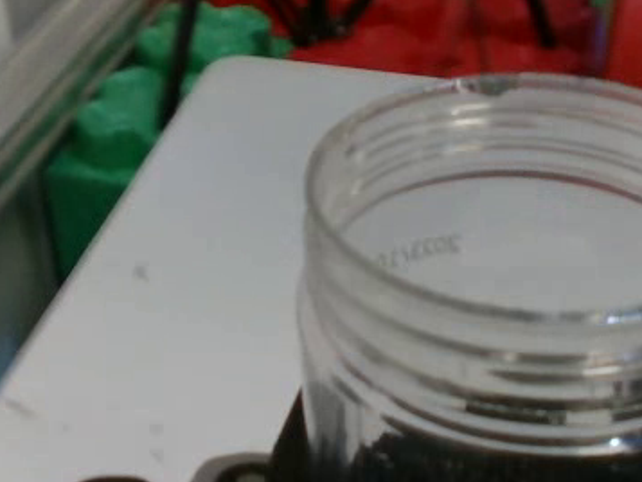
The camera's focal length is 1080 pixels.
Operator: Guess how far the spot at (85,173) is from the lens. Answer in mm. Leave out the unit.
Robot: 916
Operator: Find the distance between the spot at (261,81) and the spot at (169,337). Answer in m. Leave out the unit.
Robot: 0.310
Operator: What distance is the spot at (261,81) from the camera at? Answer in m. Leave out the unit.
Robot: 0.864
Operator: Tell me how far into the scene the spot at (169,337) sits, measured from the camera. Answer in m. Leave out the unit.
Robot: 0.617
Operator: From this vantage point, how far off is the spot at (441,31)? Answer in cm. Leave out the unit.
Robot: 112.2
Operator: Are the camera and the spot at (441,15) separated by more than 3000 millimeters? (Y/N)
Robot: N
